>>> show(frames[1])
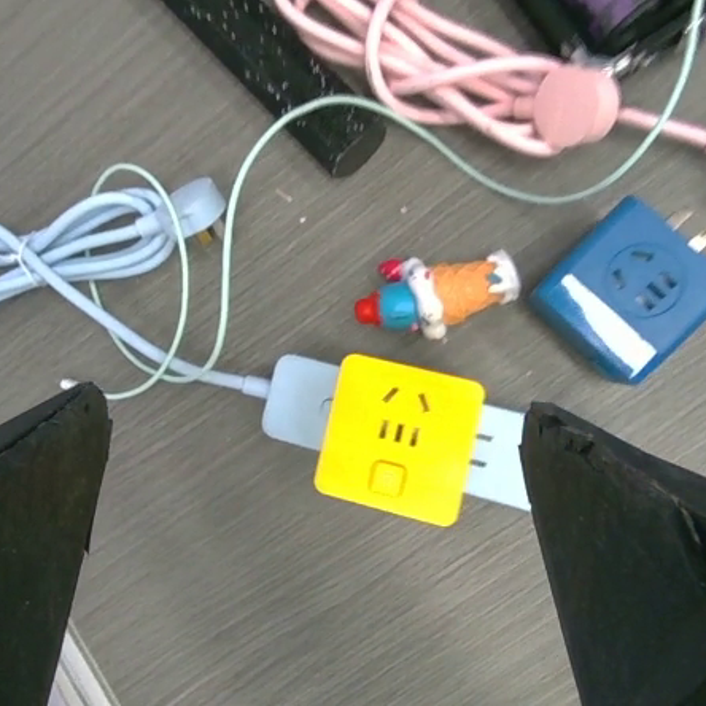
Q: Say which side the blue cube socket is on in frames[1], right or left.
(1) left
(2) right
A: (2)
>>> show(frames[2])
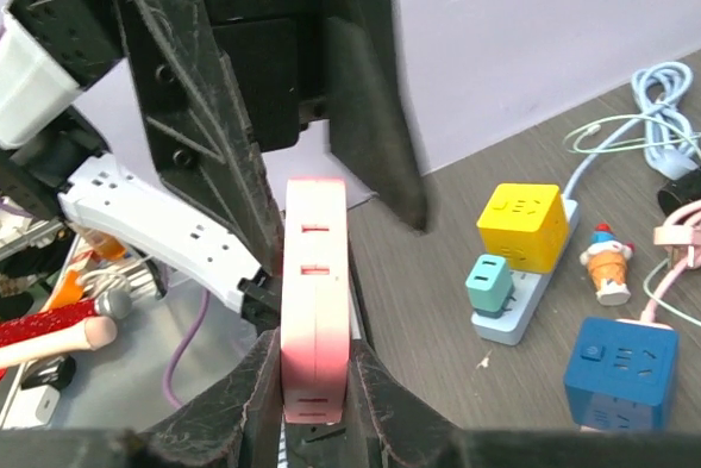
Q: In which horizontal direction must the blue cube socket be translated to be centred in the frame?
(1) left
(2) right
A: (1)
